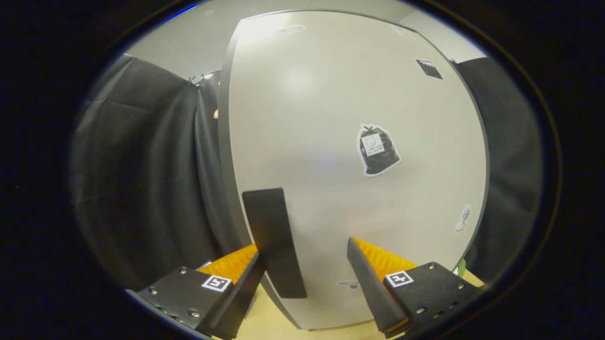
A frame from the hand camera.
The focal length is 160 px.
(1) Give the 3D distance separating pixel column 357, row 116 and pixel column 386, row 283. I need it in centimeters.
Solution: 15.9
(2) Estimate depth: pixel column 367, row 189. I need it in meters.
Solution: 0.139
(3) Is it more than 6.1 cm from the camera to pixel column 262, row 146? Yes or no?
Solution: Yes
